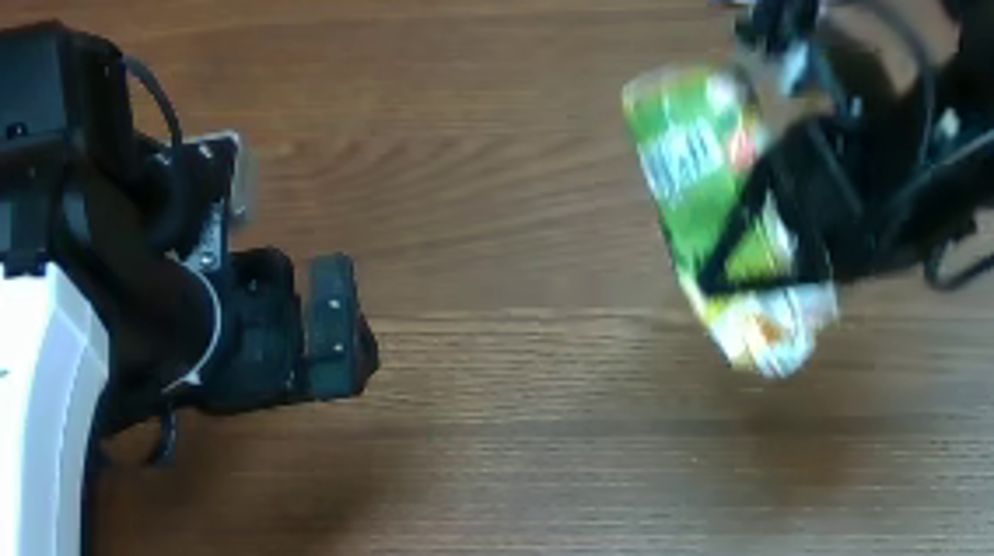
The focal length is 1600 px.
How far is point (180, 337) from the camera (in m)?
0.650
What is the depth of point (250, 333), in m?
0.697
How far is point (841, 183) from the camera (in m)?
0.616
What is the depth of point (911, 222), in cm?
63.9
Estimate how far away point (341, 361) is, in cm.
70.9
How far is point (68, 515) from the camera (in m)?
0.498
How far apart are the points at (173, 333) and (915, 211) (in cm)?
30.2
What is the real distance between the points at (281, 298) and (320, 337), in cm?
2.6
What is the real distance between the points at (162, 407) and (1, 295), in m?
0.201
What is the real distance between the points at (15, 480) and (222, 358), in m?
0.221
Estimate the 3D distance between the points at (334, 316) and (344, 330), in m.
0.008
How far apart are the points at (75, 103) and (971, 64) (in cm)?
34.5
